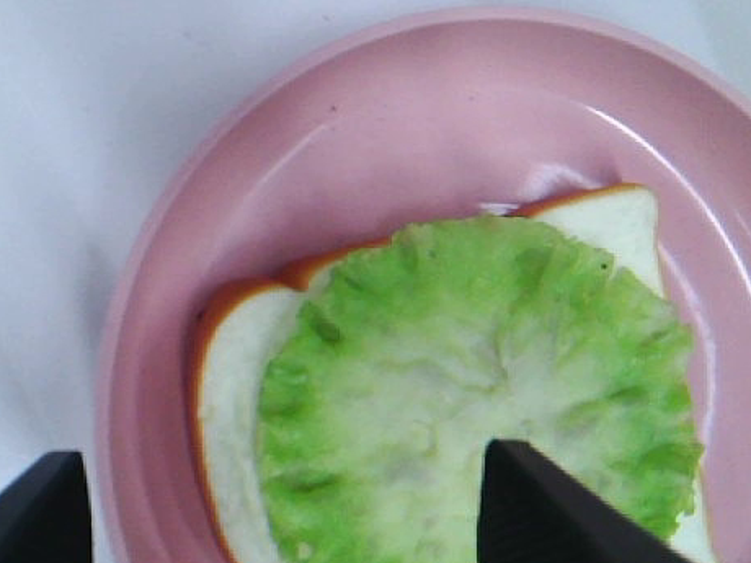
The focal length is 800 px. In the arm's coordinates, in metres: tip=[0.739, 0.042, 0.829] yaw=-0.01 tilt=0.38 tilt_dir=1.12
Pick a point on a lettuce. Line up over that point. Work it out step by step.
Lettuce: pixel (479, 377)
Spot straight below the gripper: (219, 411)
Gap right in the image ≈ 0.065 m
Gap up in the image ≈ 0.010 m
Image right, in the arm's axes = (cos(yaw), sin(yaw)) = (cos(-0.01), sin(-0.01)) = (1.000, -0.010)
Image up, in the arm's axes = (-sin(yaw), cos(yaw)) = (0.010, 1.000)
Move = gap right × image right + gap up × image up = 0.065 × (1.000, -0.010) + 0.010 × (0.010, 1.000) = (0.065, 0.009) m
New position = tip + move = (0.739, 0.042) + (0.065, 0.009) = (0.804, 0.051) m
Length of the move = √(0.065² + 0.009²) = 0.066 m
Already lined up (within 0.02 m)? 0.066 ≥ 0.02, so no
